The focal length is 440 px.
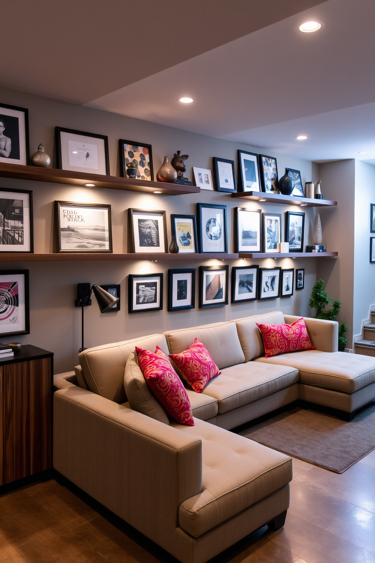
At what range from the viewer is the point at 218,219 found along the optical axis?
15.7 feet

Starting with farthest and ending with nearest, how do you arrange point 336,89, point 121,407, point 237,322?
point 237,322
point 336,89
point 121,407

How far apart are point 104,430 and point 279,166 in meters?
4.29

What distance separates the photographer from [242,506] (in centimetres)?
221

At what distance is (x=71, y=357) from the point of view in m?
3.52

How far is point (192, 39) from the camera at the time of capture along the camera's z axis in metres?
2.21

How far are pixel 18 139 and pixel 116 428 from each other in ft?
6.78

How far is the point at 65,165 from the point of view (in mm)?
3327

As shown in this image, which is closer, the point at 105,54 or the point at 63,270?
the point at 105,54

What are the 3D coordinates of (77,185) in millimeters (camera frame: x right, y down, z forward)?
(-866, -759, 3460)

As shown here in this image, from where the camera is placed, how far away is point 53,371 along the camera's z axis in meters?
3.36

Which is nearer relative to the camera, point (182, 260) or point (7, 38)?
point (7, 38)

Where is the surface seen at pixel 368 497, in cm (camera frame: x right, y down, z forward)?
(115, 137, 286)

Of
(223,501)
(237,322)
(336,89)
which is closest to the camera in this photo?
(223,501)

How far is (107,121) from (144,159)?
1.53 ft

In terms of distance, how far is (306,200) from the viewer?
18.6ft

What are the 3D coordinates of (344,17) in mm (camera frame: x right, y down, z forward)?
(762, -1279, 2127)

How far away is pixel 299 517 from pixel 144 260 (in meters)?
2.27

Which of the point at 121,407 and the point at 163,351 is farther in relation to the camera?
the point at 163,351

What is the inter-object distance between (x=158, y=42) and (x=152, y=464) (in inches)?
84.1

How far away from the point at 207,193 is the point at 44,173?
6.74 feet

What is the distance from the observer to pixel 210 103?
346 cm

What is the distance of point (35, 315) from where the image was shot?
3265 millimetres
